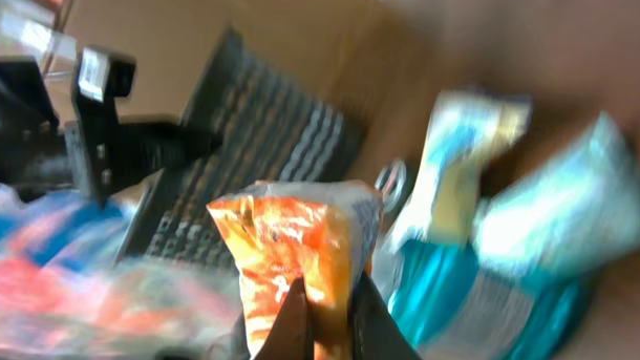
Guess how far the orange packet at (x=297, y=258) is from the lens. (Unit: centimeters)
roughly 8.8 cm
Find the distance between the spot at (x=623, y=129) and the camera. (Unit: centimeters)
roughly 24.6 cm
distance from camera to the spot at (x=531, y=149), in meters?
roughly 0.304 m
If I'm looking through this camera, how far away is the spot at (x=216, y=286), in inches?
roughly 41.8 in
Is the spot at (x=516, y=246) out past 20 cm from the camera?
yep
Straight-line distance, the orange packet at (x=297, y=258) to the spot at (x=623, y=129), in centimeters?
roughly 28.2 cm
